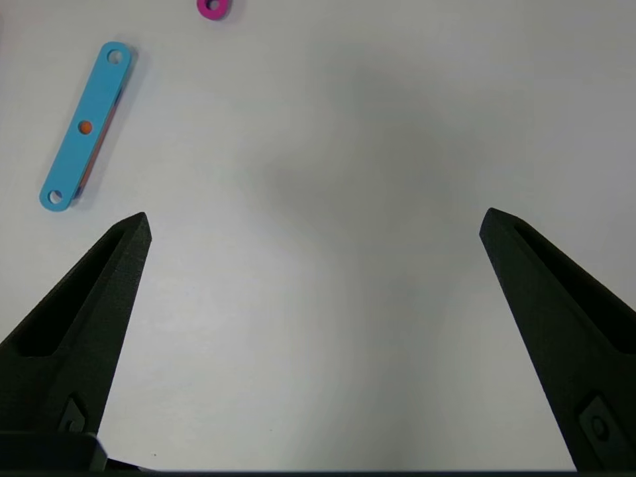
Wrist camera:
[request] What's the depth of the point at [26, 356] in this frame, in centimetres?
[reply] Looks like 7.2 cm.
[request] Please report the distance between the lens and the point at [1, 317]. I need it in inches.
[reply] Roughly 11.2 in.
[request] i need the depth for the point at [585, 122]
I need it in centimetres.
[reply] Roughly 32.9 cm from the viewpoint.
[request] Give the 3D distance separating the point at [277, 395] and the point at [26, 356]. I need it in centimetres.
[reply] Looks like 25.7 cm.
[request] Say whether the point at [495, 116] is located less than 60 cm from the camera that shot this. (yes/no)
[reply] Yes
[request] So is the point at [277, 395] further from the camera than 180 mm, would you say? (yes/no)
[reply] Yes
